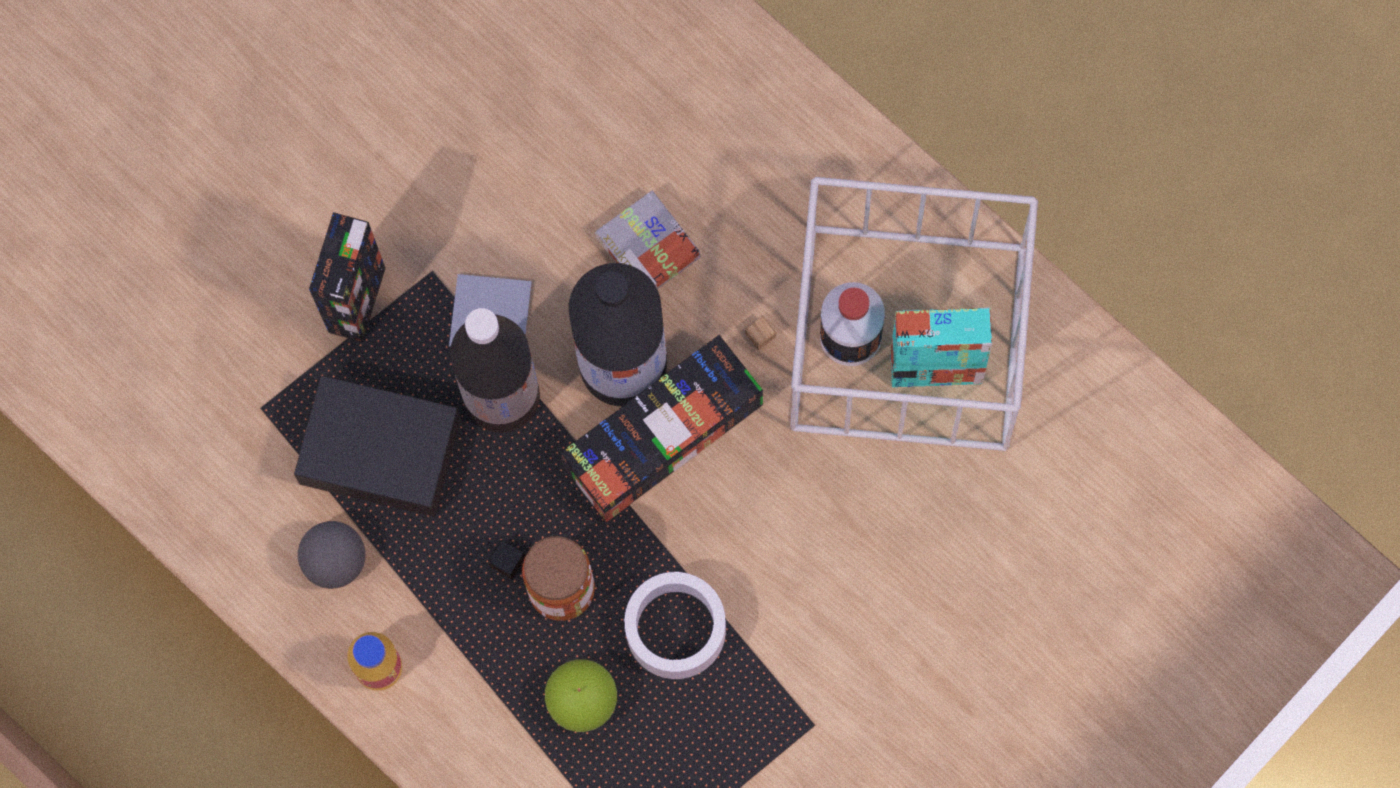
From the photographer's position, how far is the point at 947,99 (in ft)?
15.40

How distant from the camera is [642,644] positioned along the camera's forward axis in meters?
3.89

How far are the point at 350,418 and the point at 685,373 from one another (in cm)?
33.3

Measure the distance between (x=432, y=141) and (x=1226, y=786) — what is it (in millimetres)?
1151

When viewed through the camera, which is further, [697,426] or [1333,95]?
[1333,95]

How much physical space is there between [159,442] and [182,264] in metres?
0.18

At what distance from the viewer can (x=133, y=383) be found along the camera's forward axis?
157.90 inches

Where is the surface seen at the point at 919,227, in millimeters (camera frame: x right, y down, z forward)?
(218, -165, 3976)

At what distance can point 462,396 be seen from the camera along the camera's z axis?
392.7cm

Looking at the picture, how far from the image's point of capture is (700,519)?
13.029 feet

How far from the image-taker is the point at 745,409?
3951 mm

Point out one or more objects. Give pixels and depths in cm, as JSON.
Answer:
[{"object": "box", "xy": [940, 347], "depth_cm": 383.5}, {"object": "cube", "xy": [506, 559], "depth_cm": 393.6}]

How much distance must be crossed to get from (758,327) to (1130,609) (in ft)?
1.52

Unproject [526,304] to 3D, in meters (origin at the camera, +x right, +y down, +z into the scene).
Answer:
(-0.174, -0.090, 4.016)

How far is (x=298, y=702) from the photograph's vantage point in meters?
4.55

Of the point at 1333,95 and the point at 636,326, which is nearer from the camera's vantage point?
the point at 636,326

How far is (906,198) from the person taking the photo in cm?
404.1
